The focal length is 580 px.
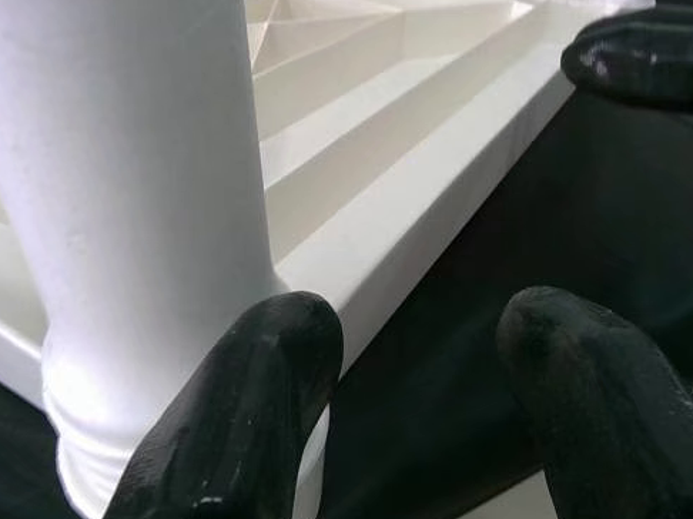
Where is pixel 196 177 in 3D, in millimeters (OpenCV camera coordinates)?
(-20, -11, 81)

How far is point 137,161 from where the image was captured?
0.08 meters

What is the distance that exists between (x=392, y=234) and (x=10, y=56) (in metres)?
0.11

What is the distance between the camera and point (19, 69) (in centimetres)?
6.9

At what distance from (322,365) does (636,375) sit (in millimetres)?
43

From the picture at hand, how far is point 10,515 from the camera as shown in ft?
0.40

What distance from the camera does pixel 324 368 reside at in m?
0.09

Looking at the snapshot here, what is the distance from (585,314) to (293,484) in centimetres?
4.6

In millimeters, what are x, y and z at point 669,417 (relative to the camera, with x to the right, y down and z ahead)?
(34, 17, 60)

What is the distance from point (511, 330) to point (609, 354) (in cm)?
2.6

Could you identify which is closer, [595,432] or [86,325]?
[595,432]

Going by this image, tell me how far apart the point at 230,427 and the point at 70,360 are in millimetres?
49

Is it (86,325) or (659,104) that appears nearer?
(86,325)

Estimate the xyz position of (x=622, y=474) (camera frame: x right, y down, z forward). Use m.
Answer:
(0.030, 0.023, 0.060)

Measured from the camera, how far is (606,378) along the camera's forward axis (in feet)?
0.22

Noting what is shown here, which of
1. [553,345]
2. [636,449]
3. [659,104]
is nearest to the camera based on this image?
[636,449]

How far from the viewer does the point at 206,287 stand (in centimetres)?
9.1

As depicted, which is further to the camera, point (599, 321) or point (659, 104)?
point (659, 104)

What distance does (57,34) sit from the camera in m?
0.07

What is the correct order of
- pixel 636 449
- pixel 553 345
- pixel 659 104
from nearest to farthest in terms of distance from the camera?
pixel 636 449, pixel 553 345, pixel 659 104

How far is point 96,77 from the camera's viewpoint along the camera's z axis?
7.0 centimetres

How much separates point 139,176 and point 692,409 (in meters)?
0.07

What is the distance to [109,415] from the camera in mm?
100
